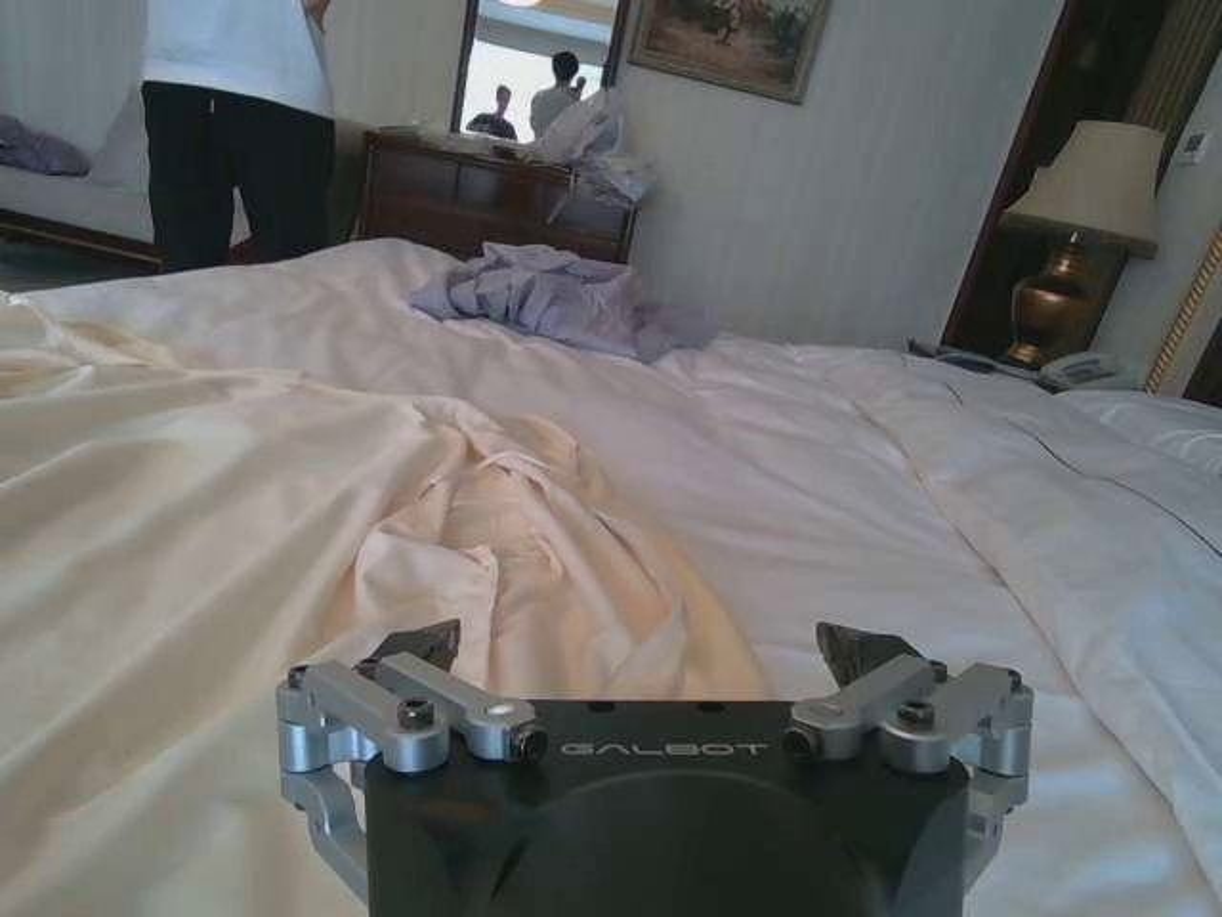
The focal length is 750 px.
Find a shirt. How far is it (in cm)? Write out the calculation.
Location: (256, 48)
Edge pixels: (146, 58), (323, 58)
Span in the image = 323 - 146 = 177 px
Actual span ≈ 33.5 cm
Depth = focal length * actual span / span in the image = 750 * 33.5 / 177 = 141.9 cm
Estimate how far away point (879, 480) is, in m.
0.828
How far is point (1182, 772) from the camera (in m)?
0.396
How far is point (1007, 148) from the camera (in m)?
3.300
